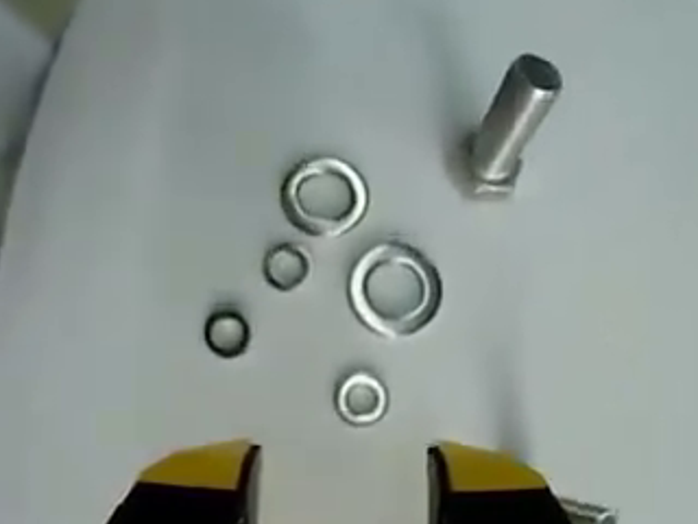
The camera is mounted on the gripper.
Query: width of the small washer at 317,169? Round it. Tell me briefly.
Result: 3 centimeters wide.
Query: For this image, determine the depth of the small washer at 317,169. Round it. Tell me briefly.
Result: Roughly 19 centimeters from the viewpoint.
